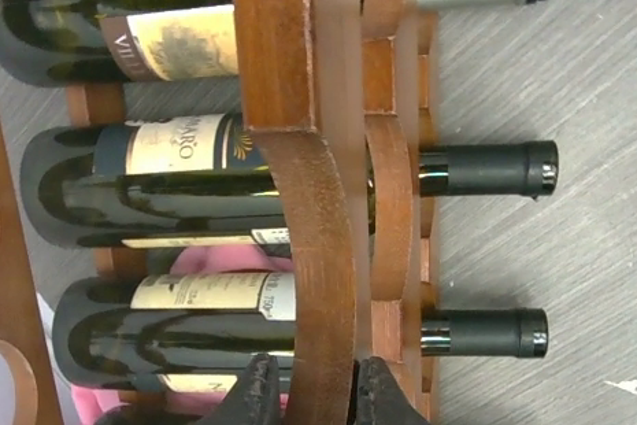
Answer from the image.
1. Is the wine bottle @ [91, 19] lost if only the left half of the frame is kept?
no
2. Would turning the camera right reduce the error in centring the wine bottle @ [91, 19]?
no
